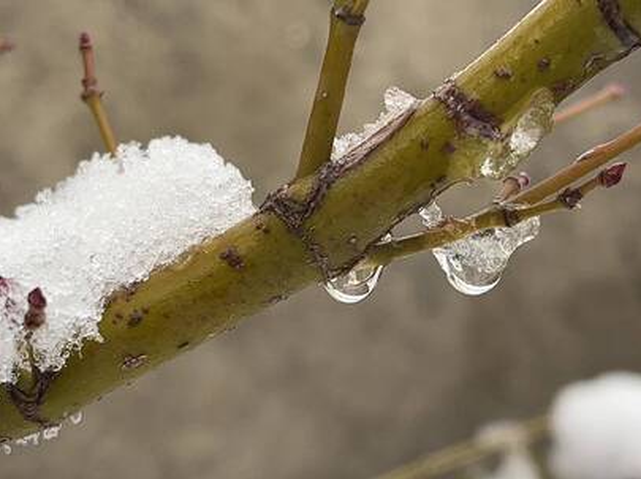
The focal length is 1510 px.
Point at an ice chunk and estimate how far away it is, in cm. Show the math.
Position in the image: (478, 252)
Opposite edges: (436, 256), (538, 233)
Apparent size = √((538 - 436)² + (256 - 233)²) = 105 px
Actual size ≈ 1.3 cm
Distance = focal length × actual size / apparent size = 1510 × 1.3 / 105 = 18.7 cm
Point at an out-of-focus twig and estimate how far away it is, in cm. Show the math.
Position in the image: (95, 94)
Opposite edges: (81, 33), (109, 150)
Apparent size = √((109 - 81)² + (150 - 33)²) = 120 px
Actual size ≈ 1.7 cm
Distance = focal length × actual size / apparent size = 1510 × 1.7 / 120 = 21.4 cm
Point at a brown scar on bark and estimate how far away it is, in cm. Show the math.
Position in the image: (322, 188)
Opposite edges: (292, 233), (413, 103)
Apparent size = √((413 - 292)² + (233 - 103)²) = 178 px
Actual size ≈ 2.1 cm
Distance = focal length × actual size / apparent size = 1510 × 2.1 / 178 = 17.8 cm
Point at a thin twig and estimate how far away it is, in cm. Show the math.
Position in the image: (488, 220)
Opposite edges: (361, 261), (621, 176)
Apparent size = √((621 - 361)² + (261 - 176)²) = 274 px
Actual size ≈ 3.1 cm
Distance = focal length × actual size / apparent size = 1510 × 3.1 / 274 = 17.1 cm
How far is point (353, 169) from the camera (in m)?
0.175
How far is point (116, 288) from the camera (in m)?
0.186
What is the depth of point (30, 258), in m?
0.193
